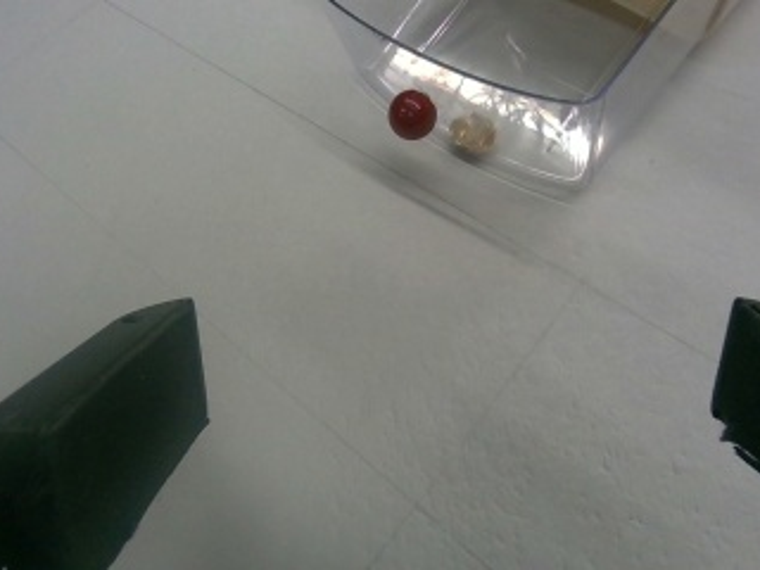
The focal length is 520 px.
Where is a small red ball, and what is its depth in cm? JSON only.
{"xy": [412, 108], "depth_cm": 17.9}
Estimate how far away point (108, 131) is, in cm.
23.9
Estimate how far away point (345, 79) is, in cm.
23.6
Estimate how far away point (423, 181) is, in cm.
20.6
